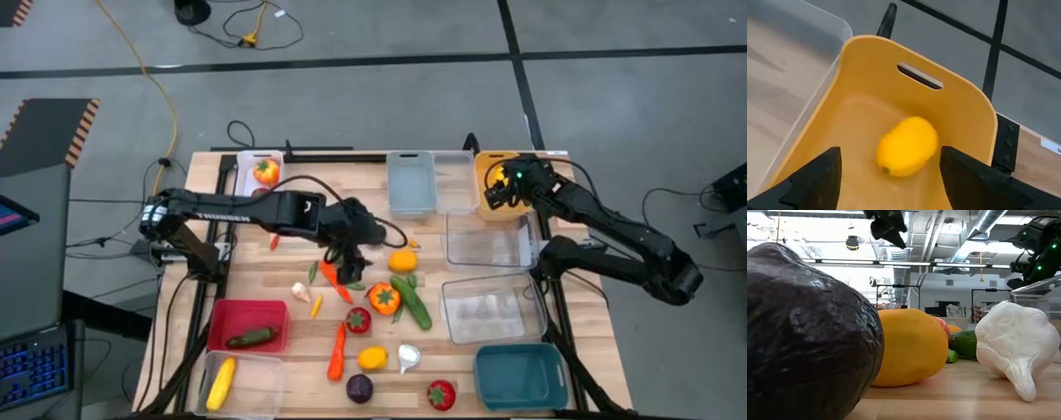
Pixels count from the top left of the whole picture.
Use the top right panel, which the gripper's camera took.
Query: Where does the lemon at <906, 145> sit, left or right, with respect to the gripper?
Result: I'd say right.
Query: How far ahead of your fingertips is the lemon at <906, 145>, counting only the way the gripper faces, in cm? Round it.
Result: The lemon at <906, 145>: 9 cm.
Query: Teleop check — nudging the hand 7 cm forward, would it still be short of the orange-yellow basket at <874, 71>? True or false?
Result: true
